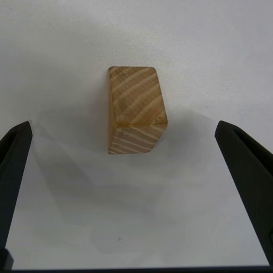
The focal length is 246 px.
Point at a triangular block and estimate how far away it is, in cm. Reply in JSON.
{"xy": [135, 109], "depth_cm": 11.8}
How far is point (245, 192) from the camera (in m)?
0.099
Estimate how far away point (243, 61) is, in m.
0.136
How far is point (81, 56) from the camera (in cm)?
12.4
